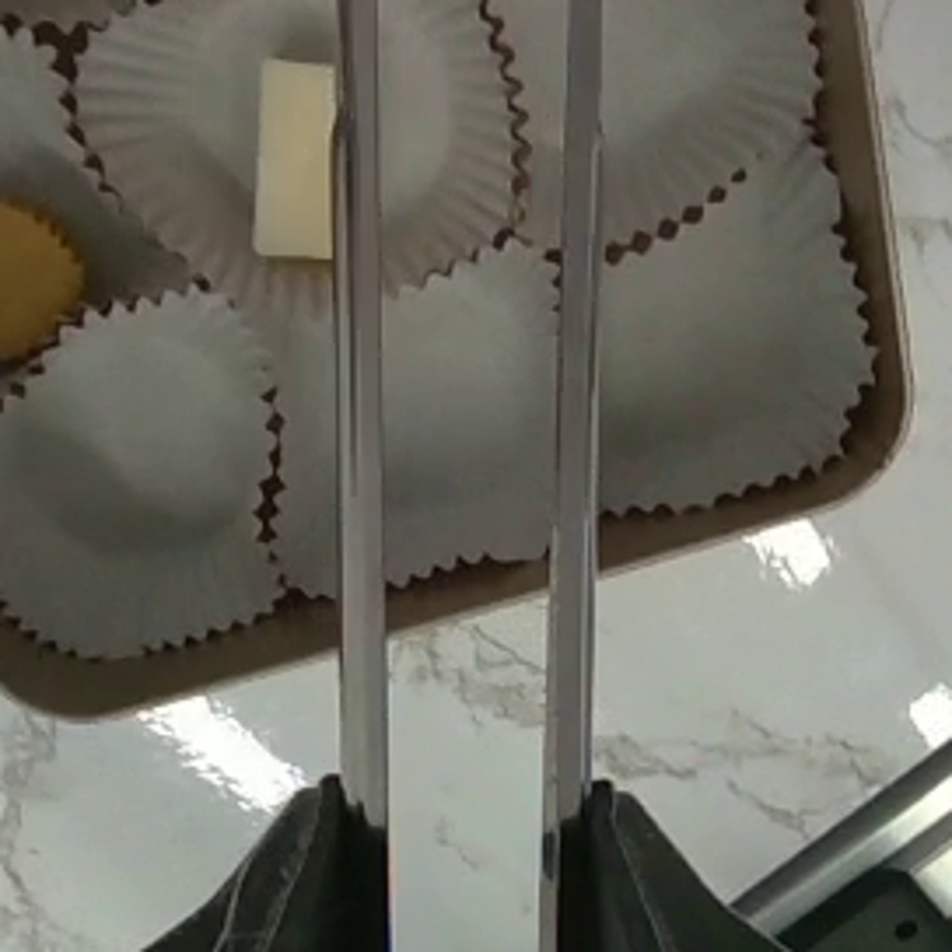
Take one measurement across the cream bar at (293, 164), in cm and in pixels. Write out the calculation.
True size: about 3.7 cm
Opposite edges: (291, 261), (297, 61)
Size in the image = sqrt((297 - 291)^2 + (261 - 61)^2) = 200 px
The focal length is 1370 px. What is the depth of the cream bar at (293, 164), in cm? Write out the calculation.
Distance from the camera = focal length * true size / size in the image = 1370 * 3.7 / 200 = 25.3 cm
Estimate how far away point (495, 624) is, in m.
0.328
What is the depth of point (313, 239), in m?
0.267
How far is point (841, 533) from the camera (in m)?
0.328
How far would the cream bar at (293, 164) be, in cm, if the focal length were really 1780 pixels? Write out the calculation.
Distance from the camera = focal length * true size / size in the image = 1780 * 3.7 / 200 = 32.9 cm
